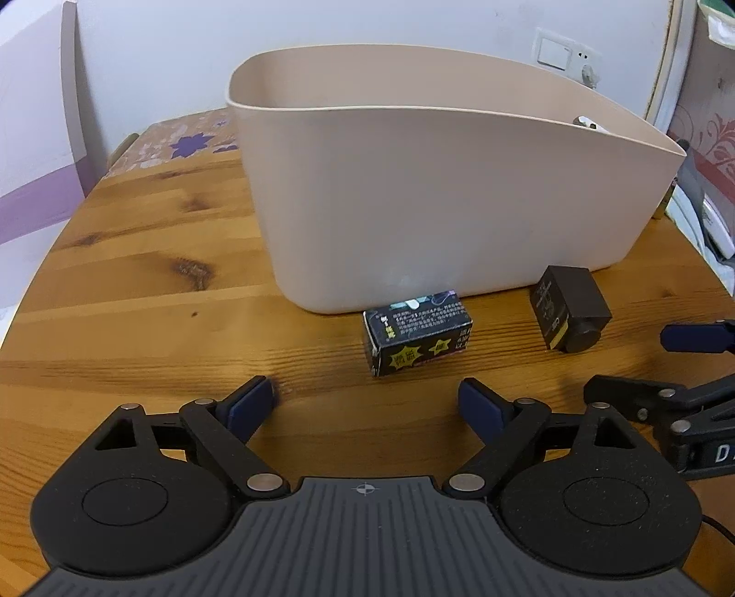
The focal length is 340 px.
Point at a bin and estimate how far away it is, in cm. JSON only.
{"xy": [437, 207], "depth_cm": 13.2}
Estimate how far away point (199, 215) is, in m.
0.26
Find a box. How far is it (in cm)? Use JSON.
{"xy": [418, 338], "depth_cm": 15.6}
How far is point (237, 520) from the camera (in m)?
0.05
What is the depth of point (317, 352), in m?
0.18
